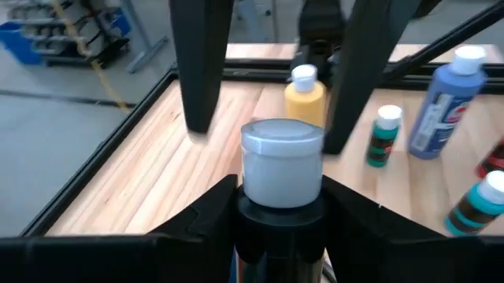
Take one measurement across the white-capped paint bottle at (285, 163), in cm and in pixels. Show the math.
Real size ~ 2.4 cm
Opposite edges: (242, 163), (321, 163)
Size in pixels = 321 - 242 = 79 px
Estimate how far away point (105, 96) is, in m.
2.268
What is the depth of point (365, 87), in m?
0.072
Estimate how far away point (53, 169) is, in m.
1.726
